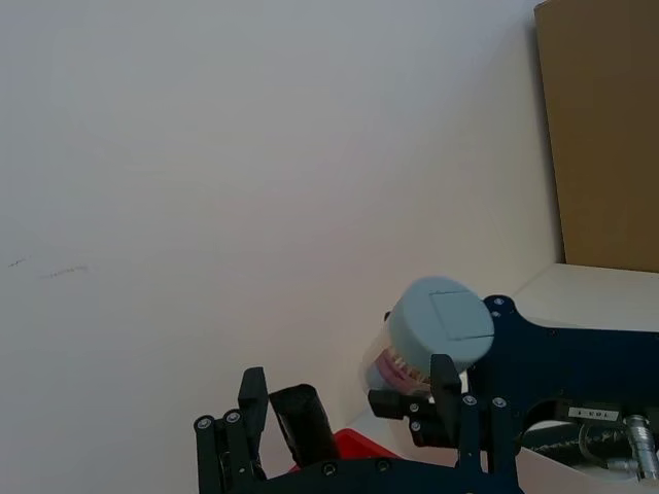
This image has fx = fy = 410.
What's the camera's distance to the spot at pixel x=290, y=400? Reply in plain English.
In camera coordinates, the spot at pixel x=290, y=400 has a depth of 40.2 cm.
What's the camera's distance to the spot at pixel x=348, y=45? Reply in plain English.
In camera coordinates, the spot at pixel x=348, y=45 has a depth of 54.1 cm.
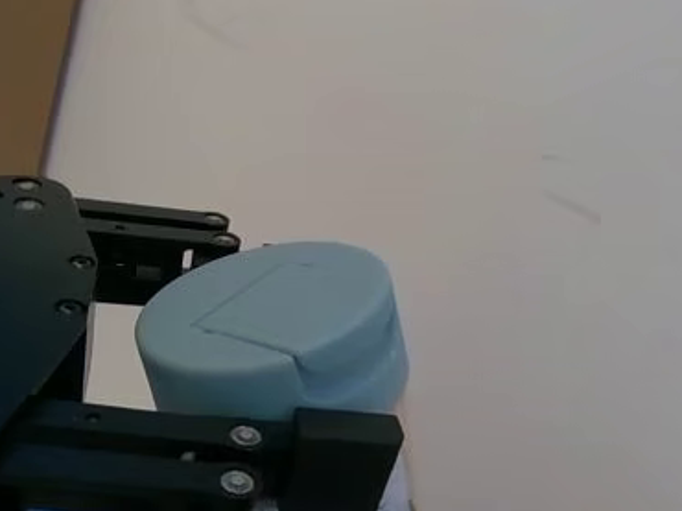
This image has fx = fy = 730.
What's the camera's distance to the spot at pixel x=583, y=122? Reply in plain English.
In camera coordinates, the spot at pixel x=583, y=122 has a depth of 44.8 cm.
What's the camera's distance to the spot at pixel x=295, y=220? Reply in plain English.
In camera coordinates, the spot at pixel x=295, y=220 has a depth of 57.4 cm.
